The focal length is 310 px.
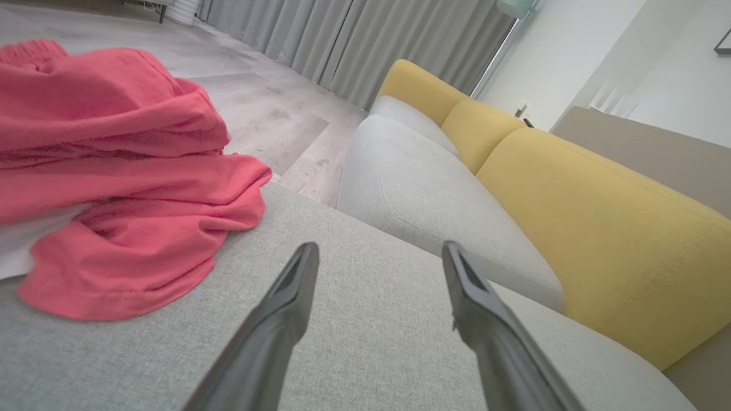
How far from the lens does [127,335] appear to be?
0.561 ft

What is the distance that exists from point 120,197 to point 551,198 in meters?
1.14

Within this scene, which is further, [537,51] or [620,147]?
[537,51]

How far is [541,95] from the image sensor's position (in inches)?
80.64

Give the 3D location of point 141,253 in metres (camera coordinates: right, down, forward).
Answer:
(-0.136, 0.029, 0.187)

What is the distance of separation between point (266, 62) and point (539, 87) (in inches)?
96.25

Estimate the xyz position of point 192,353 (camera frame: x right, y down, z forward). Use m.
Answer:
(-0.102, 0.088, 0.178)

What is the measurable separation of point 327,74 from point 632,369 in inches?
140.40

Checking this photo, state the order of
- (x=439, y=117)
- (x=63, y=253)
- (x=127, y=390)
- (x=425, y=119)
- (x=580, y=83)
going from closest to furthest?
(x=127, y=390), (x=63, y=253), (x=580, y=83), (x=425, y=119), (x=439, y=117)

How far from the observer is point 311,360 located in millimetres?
207

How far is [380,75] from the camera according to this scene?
11.337ft

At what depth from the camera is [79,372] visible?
0.15 m

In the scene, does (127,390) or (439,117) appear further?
(439,117)

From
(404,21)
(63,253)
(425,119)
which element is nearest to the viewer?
(63,253)

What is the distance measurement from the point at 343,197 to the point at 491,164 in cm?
97.7

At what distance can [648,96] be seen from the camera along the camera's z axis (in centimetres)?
152.8

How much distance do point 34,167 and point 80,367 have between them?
4.71 inches

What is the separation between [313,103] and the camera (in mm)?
2610

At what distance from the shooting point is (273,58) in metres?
3.41

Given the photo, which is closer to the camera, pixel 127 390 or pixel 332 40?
pixel 127 390

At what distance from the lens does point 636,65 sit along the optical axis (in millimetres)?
1580

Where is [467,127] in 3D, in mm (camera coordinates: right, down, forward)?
(689, -526, 2095)

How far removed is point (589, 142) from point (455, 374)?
1609mm
